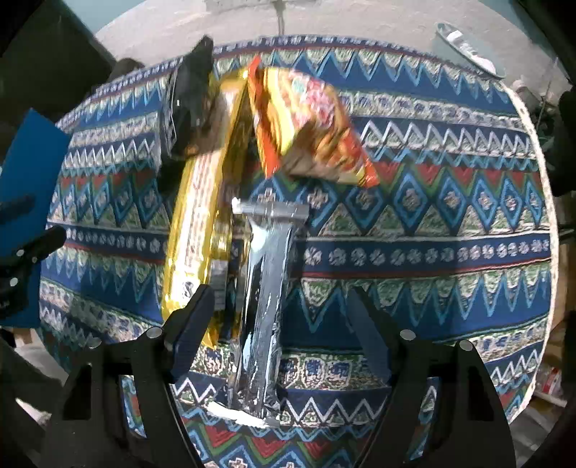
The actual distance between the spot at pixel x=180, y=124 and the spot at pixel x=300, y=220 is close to 9.4 centimeters.
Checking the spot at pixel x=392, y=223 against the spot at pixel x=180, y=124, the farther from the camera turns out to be the spot at pixel x=392, y=223.
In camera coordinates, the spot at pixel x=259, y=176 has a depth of 16.0 centimeters.
